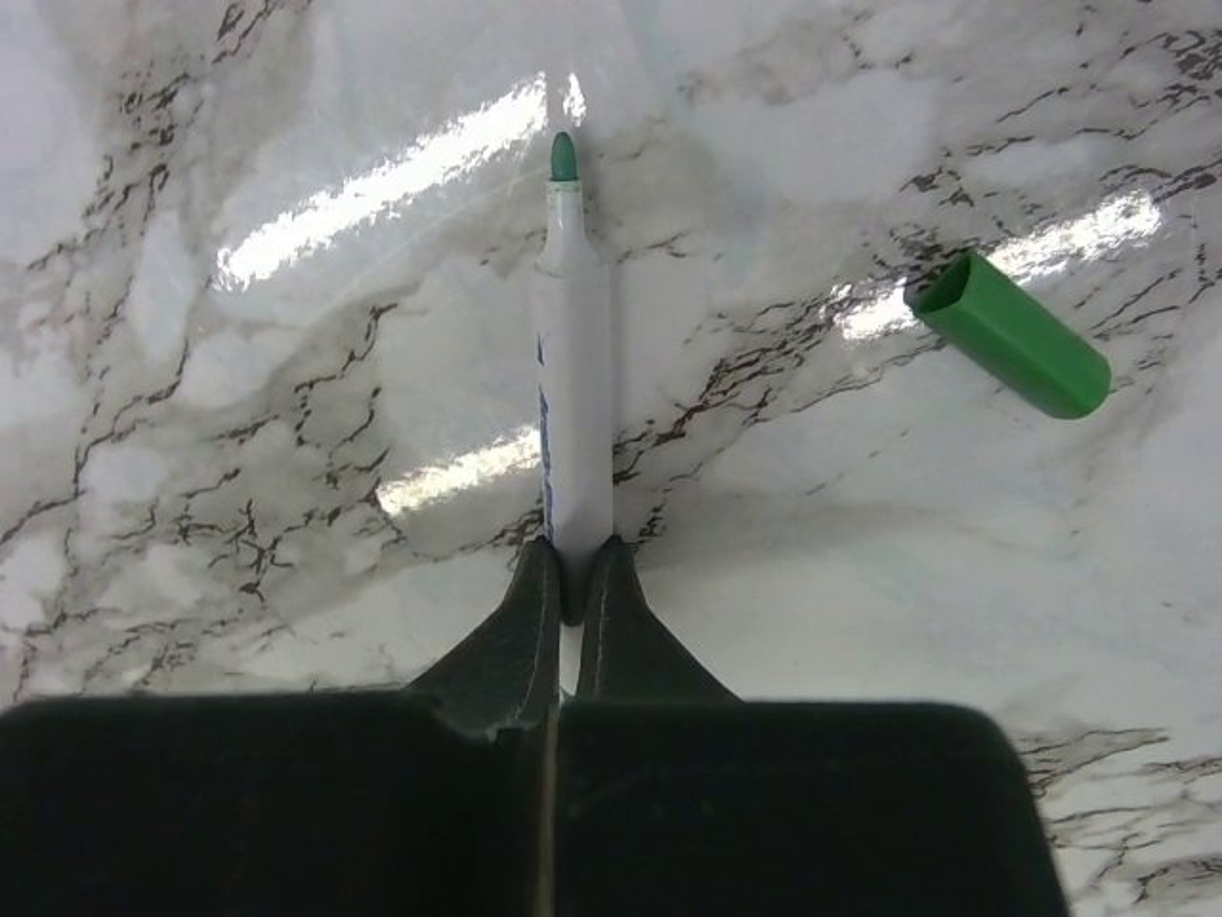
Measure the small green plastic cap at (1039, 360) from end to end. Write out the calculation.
Real span: about 3.2 cm
Edges: (938, 277), (1096, 407)
Apparent span = sqrt((1096 - 938)^2 + (407 - 277)^2) = 205 px
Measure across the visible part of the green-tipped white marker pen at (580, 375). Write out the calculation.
Real span: about 1.2 cm
Edges: (538, 378), (611, 374)
Apparent span = sqrt((611 - 538)^2 + (378 - 374)^2) = 73 px
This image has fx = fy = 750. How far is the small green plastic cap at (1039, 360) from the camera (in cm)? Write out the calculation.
Depth = focal length * real span / apparent span = 750 * 3.2 / 205 = 11.7 cm
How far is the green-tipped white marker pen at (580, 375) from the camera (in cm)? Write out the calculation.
Depth = focal length * real span / apparent span = 750 * 1.2 / 73 = 12.3 cm
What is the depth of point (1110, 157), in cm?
10.9
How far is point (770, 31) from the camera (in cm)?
10.6
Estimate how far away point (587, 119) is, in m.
0.11
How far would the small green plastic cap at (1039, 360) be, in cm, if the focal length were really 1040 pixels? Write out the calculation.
Depth = focal length * real span / apparent span = 1040 * 3.2 / 205 = 16.2 cm
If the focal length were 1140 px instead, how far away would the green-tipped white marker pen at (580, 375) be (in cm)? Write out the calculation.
Depth = focal length * real span / apparent span = 1140 * 1.2 / 73 = 18.7 cm
